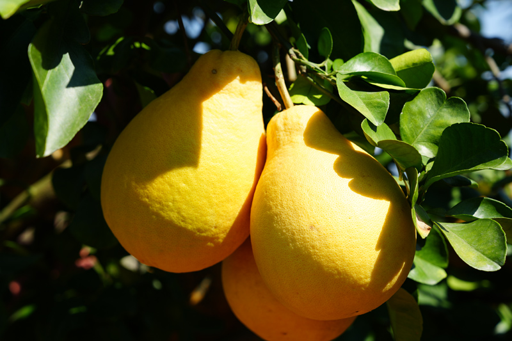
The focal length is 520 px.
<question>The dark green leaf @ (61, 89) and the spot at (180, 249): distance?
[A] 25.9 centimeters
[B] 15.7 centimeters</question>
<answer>[B]</answer>
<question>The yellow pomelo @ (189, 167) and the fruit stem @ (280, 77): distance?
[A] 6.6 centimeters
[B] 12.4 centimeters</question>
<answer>[B]</answer>
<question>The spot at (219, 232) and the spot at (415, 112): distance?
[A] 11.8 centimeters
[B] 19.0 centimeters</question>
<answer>[B]</answer>
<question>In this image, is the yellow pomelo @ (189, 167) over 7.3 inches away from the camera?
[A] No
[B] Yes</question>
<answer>[B]</answer>
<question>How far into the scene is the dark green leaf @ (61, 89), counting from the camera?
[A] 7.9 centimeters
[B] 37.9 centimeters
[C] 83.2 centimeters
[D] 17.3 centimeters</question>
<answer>[B]</answer>
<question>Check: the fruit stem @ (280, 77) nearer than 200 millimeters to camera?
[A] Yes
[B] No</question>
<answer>[B]</answer>
